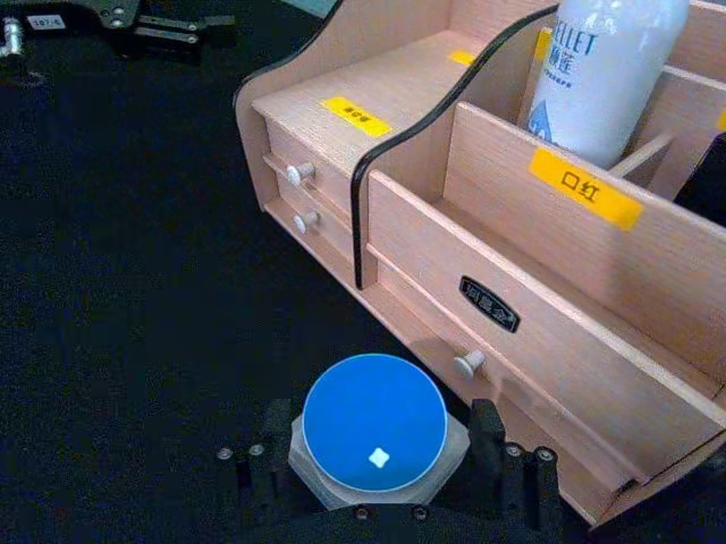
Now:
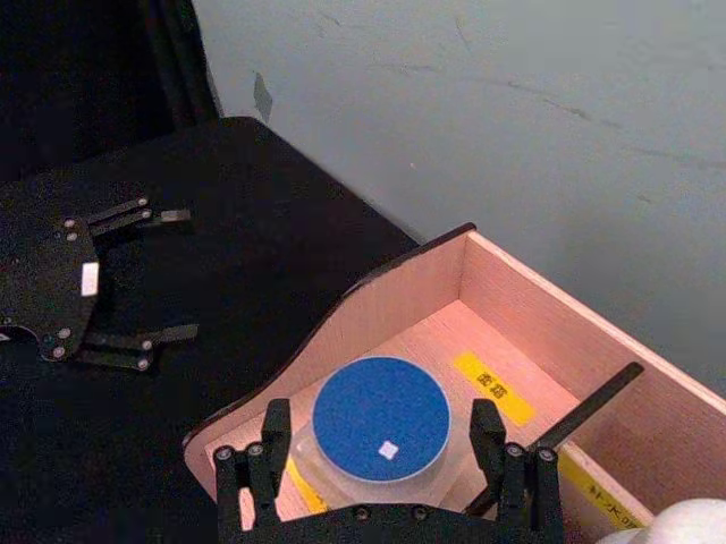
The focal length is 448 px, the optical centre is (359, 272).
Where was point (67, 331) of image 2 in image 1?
[121, 10]
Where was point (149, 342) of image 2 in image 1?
[194, 25]
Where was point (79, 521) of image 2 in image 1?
[130, 223]
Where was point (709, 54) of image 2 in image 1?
out of view
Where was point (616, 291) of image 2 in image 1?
hidden
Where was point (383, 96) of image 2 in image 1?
out of view
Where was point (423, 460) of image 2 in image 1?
moved
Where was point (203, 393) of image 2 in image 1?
[223, 148]
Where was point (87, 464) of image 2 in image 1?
[127, 192]
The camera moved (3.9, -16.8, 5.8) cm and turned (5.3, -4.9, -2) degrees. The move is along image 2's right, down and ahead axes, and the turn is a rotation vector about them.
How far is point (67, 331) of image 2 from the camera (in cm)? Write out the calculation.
Same point in image 1: (121, 10)
Lens distortion: small
Corrected for the turn = (121, 10) rotated by (-5.3, 4.9, 2) degrees = (185, 65)
Parallax in y = 65 − 331 = -266 px
Pixels from centre = 65 − 272 = -207 px
Depth = (focal length × move down − pixels from centre × move ahead) ÷ parallax = (448 × (-16.8) − (-207) × 5.8) ÷ (-266) = (-7526.4 − (-1200.6)) ÷ (-266) = -6325.8 ÷ (-266) = 23.8 cm
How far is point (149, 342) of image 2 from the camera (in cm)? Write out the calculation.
Same point in image 1: (194, 25)
Lens distortion: small
Corrected for the turn = (194, 25) rotated by (-5.3, 4.9, 2) degrees = (250, 78)
Parallax in y = 78 − 342 = -264 px
Pixels from centre = 78 − 272 = -194 px
Depth = (focal length × move down − pixels from centre × move ahead) ÷ parallax = (448 × (-16.8) − (-194) × 5.8) ÷ (-264) = (-7526.4 − (-1125.2)) ÷ (-264) = -6401.2 ÷ (-264) = 24.2 cm
